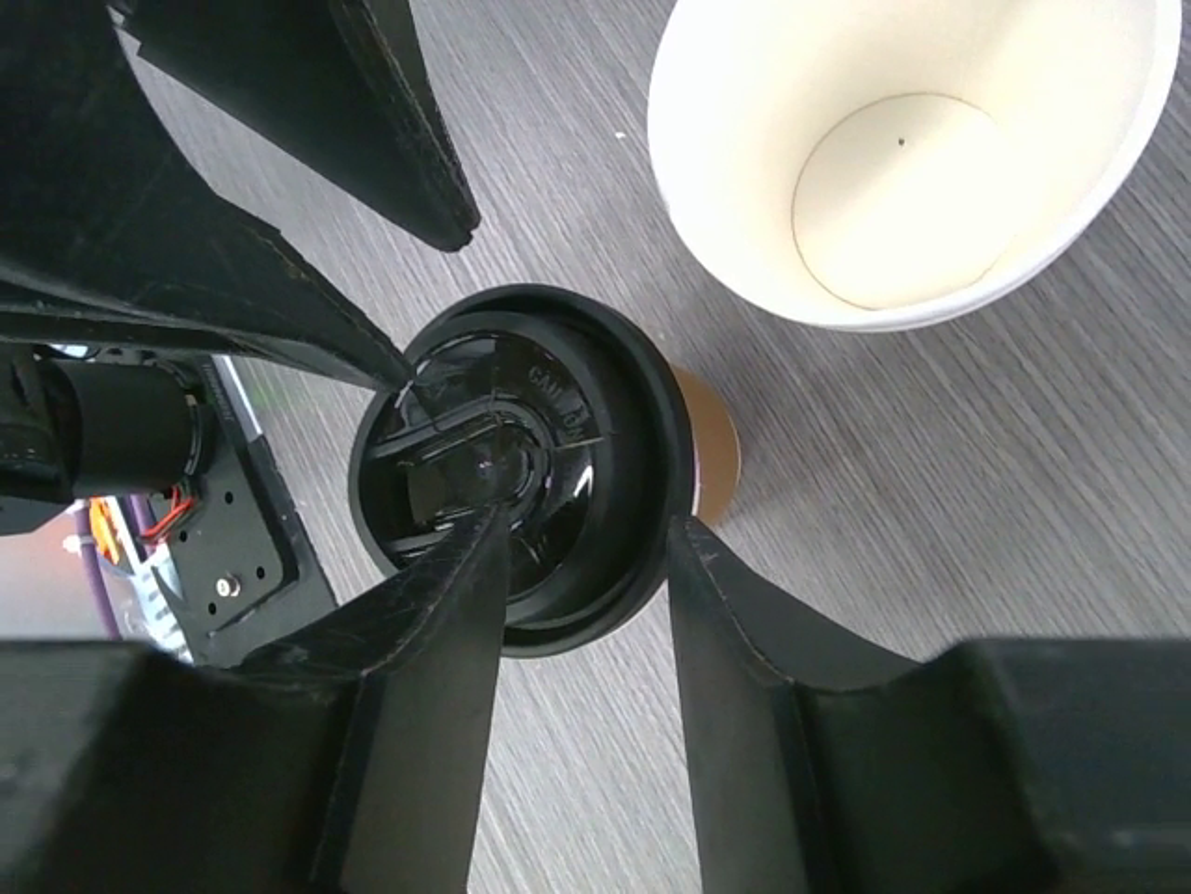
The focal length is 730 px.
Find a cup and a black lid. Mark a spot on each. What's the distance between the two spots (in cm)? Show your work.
Cup: at (875, 166), depth ≈ 20.9 cm
Black lid: at (561, 423), depth ≈ 15.6 cm
Offset in the image plane ≈ 11.6 cm
Depth offset = 20.9 - 15.6 = 5.3 cm
Straight-line distance = √(offset in the image plane² + depth offset²) = √(11.6² + 5.3²) = 12.8 cm
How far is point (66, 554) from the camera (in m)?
0.419
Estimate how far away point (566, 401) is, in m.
0.156
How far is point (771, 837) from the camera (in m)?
0.069
